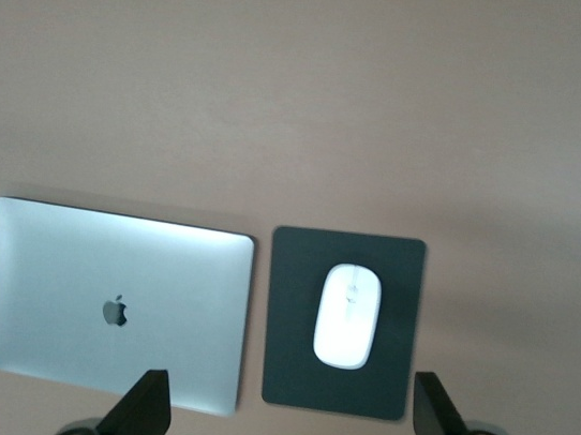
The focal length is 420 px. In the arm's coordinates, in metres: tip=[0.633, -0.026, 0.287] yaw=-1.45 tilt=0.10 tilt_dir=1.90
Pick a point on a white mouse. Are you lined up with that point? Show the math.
White mouse: pixel (351, 296)
Spot straight below the gripper: (333, 265)
Offset right in the picture ~ 0.019 m
Offset up in the picture ~ -0.029 m
Picture right, in the arm's axes = (cos(yaw), sin(yaw)) = (cos(-1.45), sin(-1.45)) = (0.121, -0.993)
Picture up, in the arm's axes = (-sin(yaw), cos(yaw)) = (0.993, 0.121)
Move = offset right * picture right + offset up * picture up = 0.019 * (0.121, -0.993) + (-0.029) * (0.993, 0.121) = (-0.026, -0.022) m
Target = tip + move = (0.633, -0.026) + (-0.026, -0.022) = (0.607, -0.048) m
Length of the move = sqrt((-0.026)**2 + (-0.022)**2) = 0.034 m
Lined up (within 0.02 m)? 0.034 >= 0.02, so no
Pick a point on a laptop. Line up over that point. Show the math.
Laptop: pixel (107, 298)
Spot straight below the gripper: (333, 265)
Offset right in the picture ~ -0.254 m
Offset up in the picture ~ -0.037 m
Picture right, in the arm's axes = (cos(yaw), sin(yaw)) = (cos(-1.45), sin(-1.45)) = (0.121, -0.993)
Picture up, in the arm's axes = (-sin(yaw), cos(yaw)) = (0.993, 0.121)
Move = offset right * picture right + offset up * picture up = -0.254 * (0.121, -0.993) + (-0.037) * (0.993, 0.121) = (-0.067, 0.248) m
Target = tip + move = (0.633, -0.026) + (-0.067, 0.248) = (0.566, 0.222) m
Length of the move = sqrt((-0.067)**2 + 0.248**2) = 0.257 m
Lined up before moving (within 0.02 m)? 0.257 >= 0.02, so no
